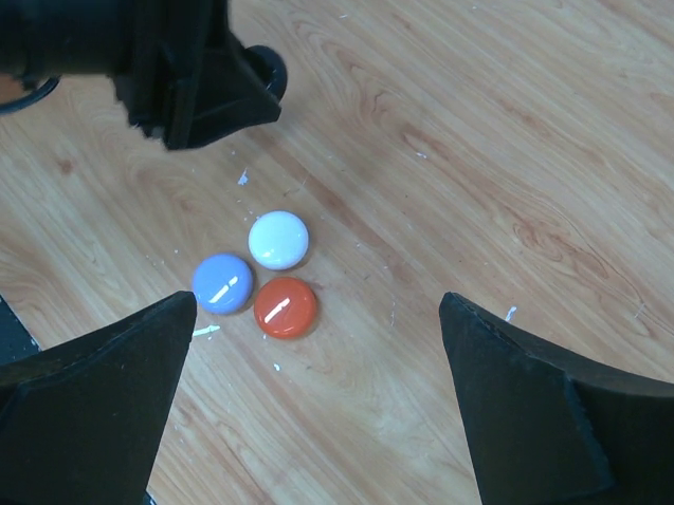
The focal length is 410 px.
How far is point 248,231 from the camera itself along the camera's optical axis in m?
0.357

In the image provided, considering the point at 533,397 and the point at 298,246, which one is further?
the point at 298,246

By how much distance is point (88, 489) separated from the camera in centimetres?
8.7

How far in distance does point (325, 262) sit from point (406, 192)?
93mm

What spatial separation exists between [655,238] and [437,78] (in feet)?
0.748

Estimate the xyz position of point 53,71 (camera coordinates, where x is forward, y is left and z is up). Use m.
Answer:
(0.182, 0.128, 0.082)

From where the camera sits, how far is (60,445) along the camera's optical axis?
0.077 meters

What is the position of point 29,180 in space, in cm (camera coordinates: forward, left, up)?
(38.3, 29.1, 6.9)

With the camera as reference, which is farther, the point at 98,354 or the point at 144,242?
the point at 144,242

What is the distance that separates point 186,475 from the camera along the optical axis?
31.6 centimetres

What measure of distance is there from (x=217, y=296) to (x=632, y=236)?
340 millimetres

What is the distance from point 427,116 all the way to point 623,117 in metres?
0.170

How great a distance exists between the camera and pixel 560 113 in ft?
1.188

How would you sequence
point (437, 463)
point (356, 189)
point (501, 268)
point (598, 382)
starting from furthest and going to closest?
1. point (356, 189)
2. point (501, 268)
3. point (437, 463)
4. point (598, 382)

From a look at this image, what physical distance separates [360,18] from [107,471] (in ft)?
1.378

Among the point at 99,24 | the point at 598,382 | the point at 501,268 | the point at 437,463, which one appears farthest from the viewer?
the point at 501,268

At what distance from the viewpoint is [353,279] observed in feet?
1.122

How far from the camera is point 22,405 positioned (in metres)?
0.067

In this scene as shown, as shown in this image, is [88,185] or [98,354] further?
[88,185]

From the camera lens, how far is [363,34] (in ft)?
1.291

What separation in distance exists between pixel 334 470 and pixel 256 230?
19.6cm

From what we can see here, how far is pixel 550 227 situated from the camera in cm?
34.1

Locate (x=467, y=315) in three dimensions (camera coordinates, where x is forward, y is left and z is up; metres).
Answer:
(0.124, -0.039, -0.019)
